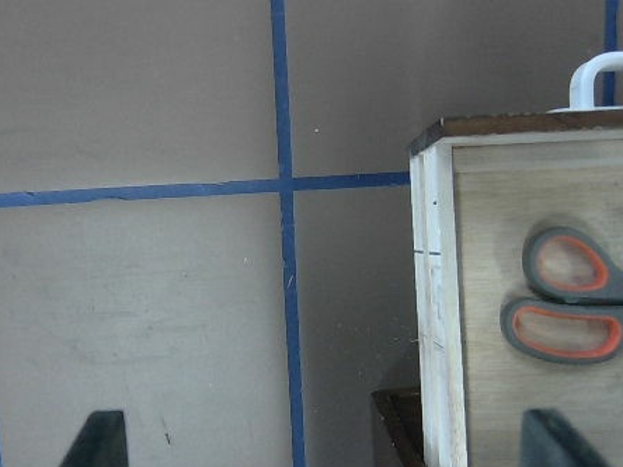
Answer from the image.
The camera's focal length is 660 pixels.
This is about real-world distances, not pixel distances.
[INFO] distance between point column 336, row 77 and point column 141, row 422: 0.299 m
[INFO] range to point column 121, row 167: 0.475 m
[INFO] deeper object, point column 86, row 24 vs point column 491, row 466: point column 86, row 24
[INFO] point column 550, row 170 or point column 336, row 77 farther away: point column 336, row 77
